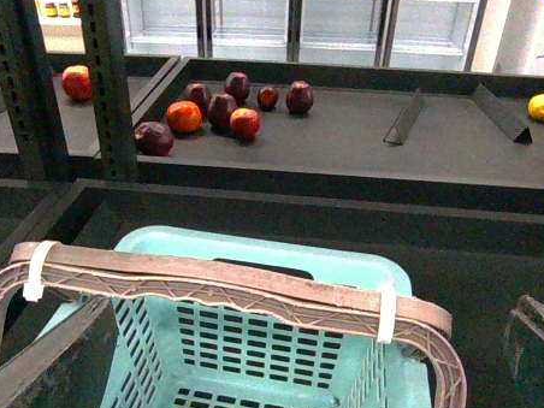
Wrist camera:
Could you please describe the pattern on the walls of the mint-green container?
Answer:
Its walls have rows of small slots cut through them.
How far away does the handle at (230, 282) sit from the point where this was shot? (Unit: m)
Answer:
0.272 m.
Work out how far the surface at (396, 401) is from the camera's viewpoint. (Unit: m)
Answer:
0.344 m.
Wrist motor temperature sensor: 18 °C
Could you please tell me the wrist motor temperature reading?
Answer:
18 °C
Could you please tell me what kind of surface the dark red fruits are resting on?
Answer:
They are resting on a dark grey, flat display shelf.
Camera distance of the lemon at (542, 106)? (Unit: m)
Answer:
1.299 m.
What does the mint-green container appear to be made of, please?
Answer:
It appears to be made of plastic.
